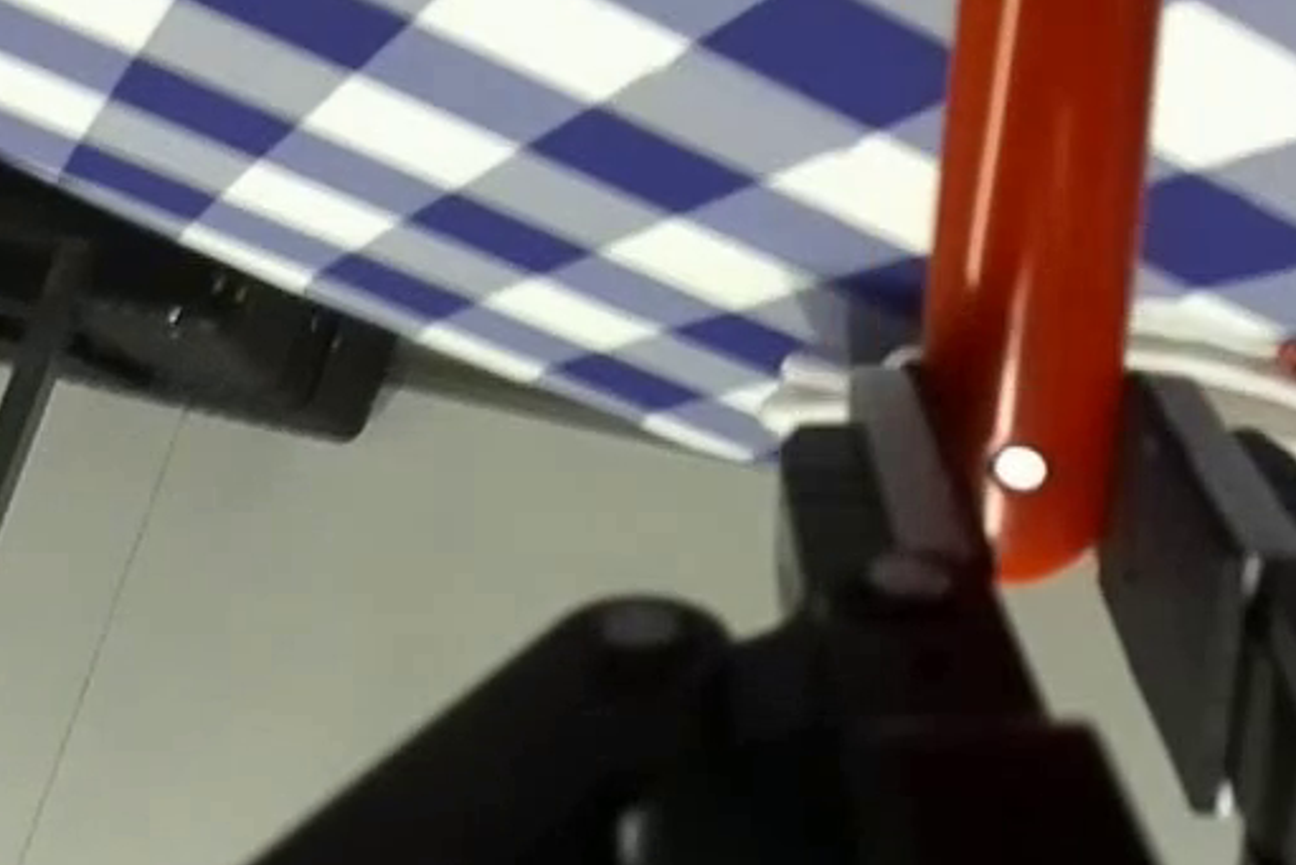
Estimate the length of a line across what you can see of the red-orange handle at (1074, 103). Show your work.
Physical size ≈ 1.6 cm
Endpoints: (950, 89), (1146, 111)
Size in the image = sqrt((1146 - 950)^2 + (111 - 89)^2) = 197 px
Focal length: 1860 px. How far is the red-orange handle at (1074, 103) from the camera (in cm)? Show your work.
Depth = focal length * physical size / size in the image = 1860 * 1.6 / 197 = 15.1 cm
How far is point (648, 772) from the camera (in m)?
0.108
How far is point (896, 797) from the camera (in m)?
0.100
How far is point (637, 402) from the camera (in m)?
0.582
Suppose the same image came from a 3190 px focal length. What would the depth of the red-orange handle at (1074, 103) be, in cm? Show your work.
Depth = focal length * physical size / size in the image = 3190 * 1.6 / 197 = 25.9 cm
